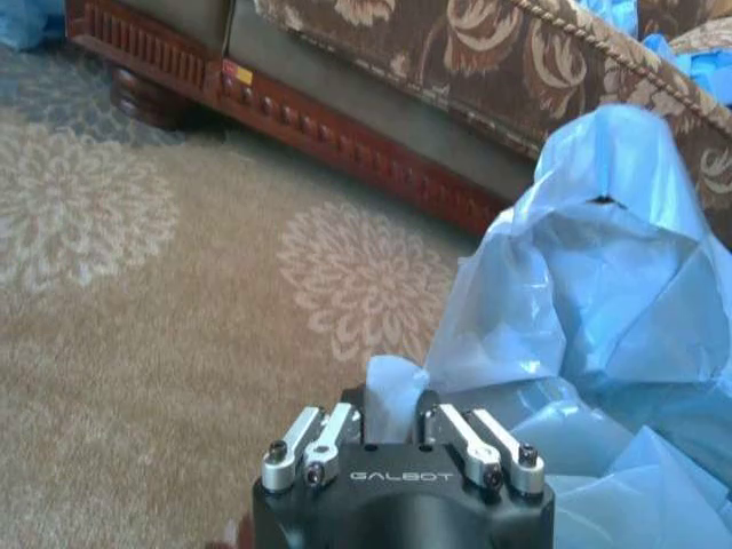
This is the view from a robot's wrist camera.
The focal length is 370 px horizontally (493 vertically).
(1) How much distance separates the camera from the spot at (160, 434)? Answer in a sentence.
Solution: Looking through the camera, the spot at (160, 434) is about 39.2 cm away.
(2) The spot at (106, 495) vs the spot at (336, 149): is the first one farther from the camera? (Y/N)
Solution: N.
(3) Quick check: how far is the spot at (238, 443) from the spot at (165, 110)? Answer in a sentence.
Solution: The estimated distance from the spot at (165, 110) to the spot at (238, 443) is 60.0 cm.
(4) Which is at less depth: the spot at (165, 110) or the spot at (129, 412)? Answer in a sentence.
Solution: In the depth comparison of the spot at (165, 110) and the spot at (129, 412), the closer one is the spot at (129, 412).
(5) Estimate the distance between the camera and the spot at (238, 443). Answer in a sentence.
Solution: The distance from the camera to the spot at (238, 443) is 42.0 cm.
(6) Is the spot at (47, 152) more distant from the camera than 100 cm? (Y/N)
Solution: N.
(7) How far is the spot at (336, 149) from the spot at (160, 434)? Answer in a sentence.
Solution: The vector from the spot at (336, 149) to the spot at (160, 434) has a length of 53.5 cm.
